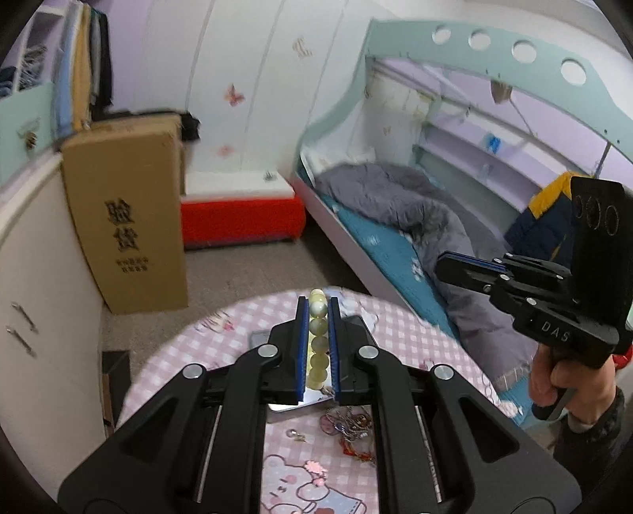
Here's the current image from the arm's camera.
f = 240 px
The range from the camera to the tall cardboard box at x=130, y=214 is 66 centimeters.
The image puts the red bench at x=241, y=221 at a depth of 132 centimeters.
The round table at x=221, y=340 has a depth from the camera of 29 centimeters.
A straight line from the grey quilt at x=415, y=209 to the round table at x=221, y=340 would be 111 centimeters long.
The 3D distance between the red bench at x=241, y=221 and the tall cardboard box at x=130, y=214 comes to 69 centimeters.
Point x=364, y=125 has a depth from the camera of 166 centimeters.
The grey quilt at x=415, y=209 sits 116 centimeters from the camera.
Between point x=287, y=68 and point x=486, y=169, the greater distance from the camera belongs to point x=486, y=169.
